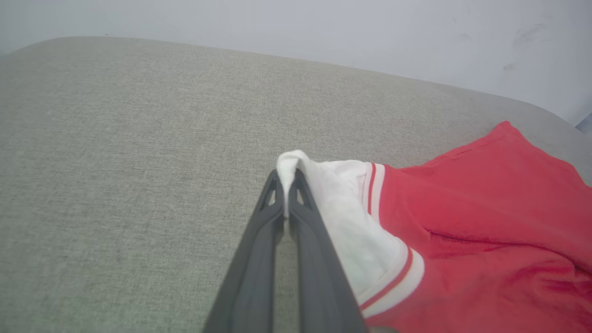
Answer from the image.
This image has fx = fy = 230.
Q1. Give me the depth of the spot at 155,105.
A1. 23.6 centimeters.

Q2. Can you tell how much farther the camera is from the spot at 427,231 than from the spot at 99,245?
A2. 3.9 centimeters.

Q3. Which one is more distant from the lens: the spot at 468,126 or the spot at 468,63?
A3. The spot at 468,63.

